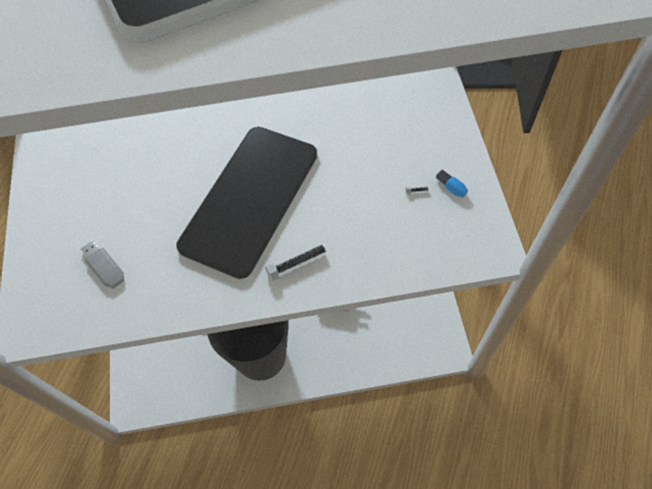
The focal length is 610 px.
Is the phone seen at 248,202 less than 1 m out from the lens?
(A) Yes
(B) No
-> A
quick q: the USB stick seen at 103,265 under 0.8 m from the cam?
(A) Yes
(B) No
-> A
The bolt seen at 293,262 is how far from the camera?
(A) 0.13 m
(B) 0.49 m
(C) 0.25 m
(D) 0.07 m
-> B
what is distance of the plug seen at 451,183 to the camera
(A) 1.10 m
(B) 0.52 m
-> B
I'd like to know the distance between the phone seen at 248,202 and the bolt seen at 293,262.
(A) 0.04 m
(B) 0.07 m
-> B
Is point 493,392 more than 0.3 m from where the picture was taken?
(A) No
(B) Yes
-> B
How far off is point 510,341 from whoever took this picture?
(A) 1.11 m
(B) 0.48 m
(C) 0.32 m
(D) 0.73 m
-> D
